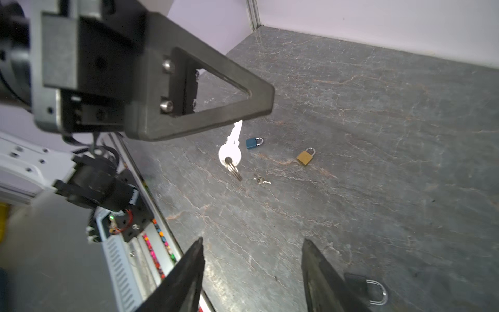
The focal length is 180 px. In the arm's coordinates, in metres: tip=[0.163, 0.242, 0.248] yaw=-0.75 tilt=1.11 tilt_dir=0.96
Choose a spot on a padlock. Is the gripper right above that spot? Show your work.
Padlock: at (305, 156)
Where the gripper would land: (290, 273)
Offset right in the picture ≈ 0.058 m
Offset up in the picture ≈ 0.192 m
Picture right, in the arm's axes = (cos(yaw), sin(yaw)) = (cos(-0.75), sin(-0.75)) = (0.732, -0.682)
Picture up, in the arm's axes = (-sin(yaw), cos(yaw)) = (0.682, 0.732)
Move = offset right × picture right + offset up × picture up = 0.058 × (0.732, -0.682) + 0.192 × (0.682, 0.732) = (0.173, 0.101) m
Goal = tip + move = (0.163, 0.242) + (0.173, 0.101) = (0.336, 0.343) m
Length of the move = √(0.173² + 0.101²) = 0.200 m
Lined up (within 0.02 m)? 0.200 ≥ 0.02, so no
